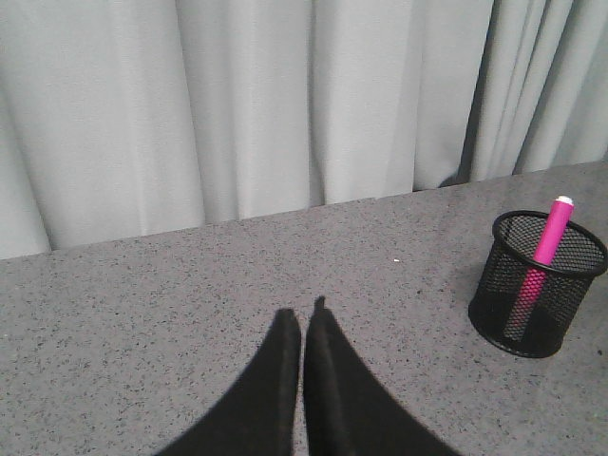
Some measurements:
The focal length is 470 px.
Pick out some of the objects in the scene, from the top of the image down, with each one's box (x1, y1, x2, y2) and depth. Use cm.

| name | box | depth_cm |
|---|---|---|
| white curtain | [0, 0, 608, 257] | 45.8 |
| pink marker | [504, 196, 574, 341] | 37.2 |
| black mesh pen holder | [468, 211, 608, 358] | 38.4 |

